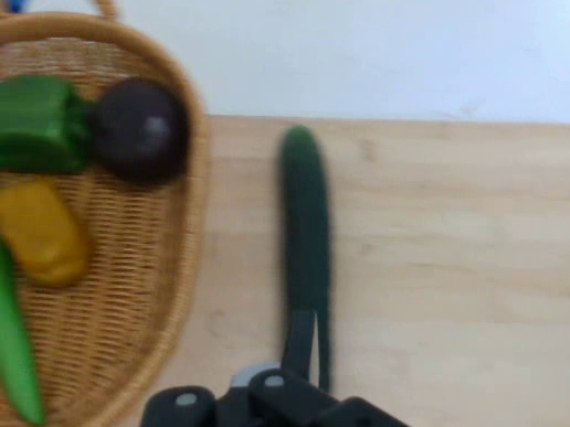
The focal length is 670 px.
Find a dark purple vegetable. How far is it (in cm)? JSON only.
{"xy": [140, 121], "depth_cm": 50.1}
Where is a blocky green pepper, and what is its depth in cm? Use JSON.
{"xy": [45, 132], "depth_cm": 50.8}
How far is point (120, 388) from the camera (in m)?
0.46
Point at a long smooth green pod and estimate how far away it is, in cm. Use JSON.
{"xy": [18, 372], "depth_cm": 46.0}
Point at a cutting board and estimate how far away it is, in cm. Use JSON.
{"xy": [472, 309], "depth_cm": 52.1}
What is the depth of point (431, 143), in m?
0.59
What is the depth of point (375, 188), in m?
0.57
